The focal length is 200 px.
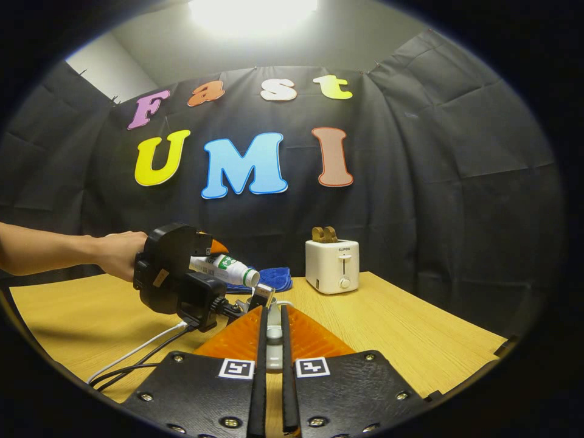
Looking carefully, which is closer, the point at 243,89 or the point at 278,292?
the point at 278,292

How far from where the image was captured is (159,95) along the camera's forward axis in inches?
31.15

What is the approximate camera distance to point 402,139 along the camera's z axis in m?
0.745

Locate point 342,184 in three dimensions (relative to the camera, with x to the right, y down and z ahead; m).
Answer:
(0.216, -0.168, 0.796)

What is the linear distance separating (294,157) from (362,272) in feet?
2.036

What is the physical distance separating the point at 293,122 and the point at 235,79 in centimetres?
58.4

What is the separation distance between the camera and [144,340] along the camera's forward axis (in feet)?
0.659

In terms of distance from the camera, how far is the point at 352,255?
0.522 m

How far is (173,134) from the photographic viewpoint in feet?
2.494

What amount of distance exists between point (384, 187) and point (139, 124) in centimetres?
138.9

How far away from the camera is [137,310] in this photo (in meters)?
0.314

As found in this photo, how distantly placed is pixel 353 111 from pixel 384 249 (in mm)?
781

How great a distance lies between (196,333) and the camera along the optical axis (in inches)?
10.78

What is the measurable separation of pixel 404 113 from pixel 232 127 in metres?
0.891

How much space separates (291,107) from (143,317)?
1.105 metres

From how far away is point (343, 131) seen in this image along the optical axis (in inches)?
32.20

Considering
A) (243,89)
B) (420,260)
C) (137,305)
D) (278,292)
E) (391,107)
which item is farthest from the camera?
(243,89)

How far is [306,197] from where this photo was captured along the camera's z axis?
2.564ft

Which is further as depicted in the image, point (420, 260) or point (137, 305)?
point (420, 260)

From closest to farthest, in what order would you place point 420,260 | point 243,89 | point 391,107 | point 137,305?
point 137,305
point 420,260
point 391,107
point 243,89

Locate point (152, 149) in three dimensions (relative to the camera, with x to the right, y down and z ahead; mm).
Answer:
(-686, -408, 727)

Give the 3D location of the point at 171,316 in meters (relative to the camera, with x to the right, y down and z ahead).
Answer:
(-0.272, 0.258, 0.328)

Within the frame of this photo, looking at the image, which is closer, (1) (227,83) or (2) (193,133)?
(2) (193,133)
